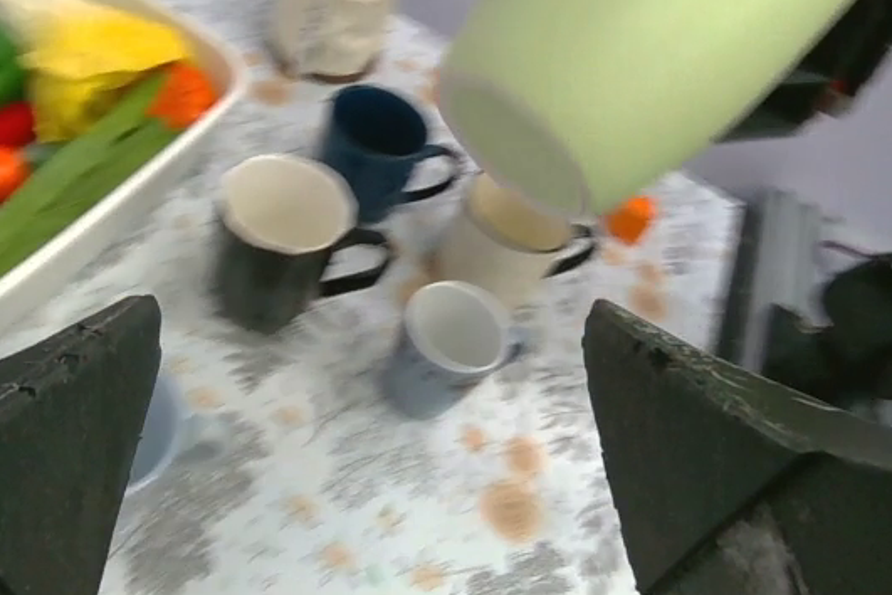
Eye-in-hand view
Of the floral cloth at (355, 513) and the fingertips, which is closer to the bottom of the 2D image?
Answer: The floral cloth at (355, 513).
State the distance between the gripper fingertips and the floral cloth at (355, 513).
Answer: 344 millimetres.
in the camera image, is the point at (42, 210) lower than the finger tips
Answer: No.
